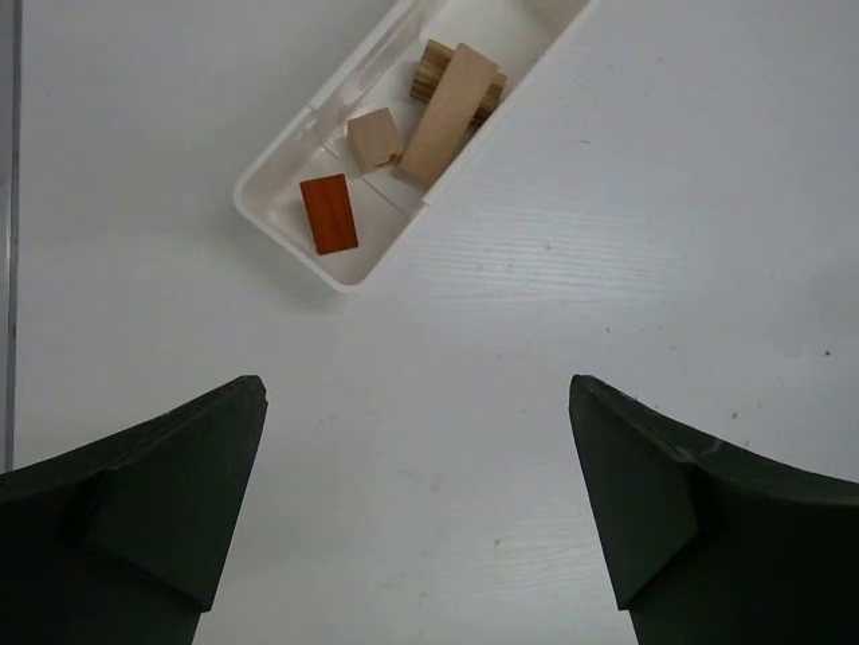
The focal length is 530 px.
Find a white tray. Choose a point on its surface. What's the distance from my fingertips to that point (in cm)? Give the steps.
Where the fingertips would meet: at (412, 387), depth: about 14.9 cm
White tray: at (514, 32), depth: about 40.0 cm
Ahead = object depth - fingertip depth = 40.0 - 14.9 = 25.1 cm
Right of the fingertips: about 6.8 cm
Down from the fingertips: about -24.4 cm
Distance = sqrt(ahead^2 + right^2 + down^2) = sqrt(25.1^2 + 6.8^2 + (-24.4)^2) = 35.7 cm
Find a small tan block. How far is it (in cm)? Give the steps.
Position in the image: (373, 135)
Opposite edges: (366, 116), (384, 165)
Size in pixels = sqrt((384 - 366)^2 + (165 - 116)^2) = 52 px
Real size: about 3.4 cm
Depth = focal length * real size / size in pixels = 530 * 3.4 / 52 = 34.7 cm
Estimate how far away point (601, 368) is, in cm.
40.9
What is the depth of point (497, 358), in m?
0.396
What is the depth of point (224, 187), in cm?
36.6
